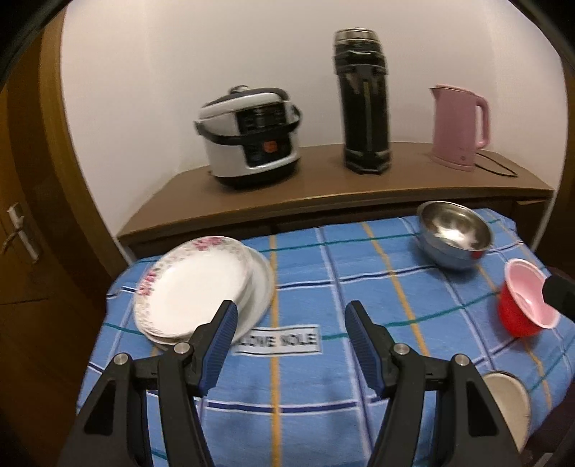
Input: Judging from the image, how far is the point at x=275, y=100 from the point at x=379, y=422?
a: 50.0 centimeters b: 23.3 centimeters
Output: a
Input: Distance, the point at x=140, y=130 to the point at x=282, y=389?
a: 44.8 centimeters b: 114.1 centimeters c: 181.9 centimeters d: 71.5 centimeters
Output: d
Input: Which has more distance from the camera: the point at x=379, y=422 or the point at x=140, y=130?
a: the point at x=379, y=422 b: the point at x=140, y=130
Output: b
Input: closer one? the point at x=354, y=292 / the point at x=373, y=214
a: the point at x=373, y=214 b: the point at x=354, y=292
Output: b
Input: Estimate depth: the point at x=282, y=389.
a: 10.0 centimeters b: 5.4 centimeters c: 3.0 centimeters d: 18.3 centimeters
Output: d
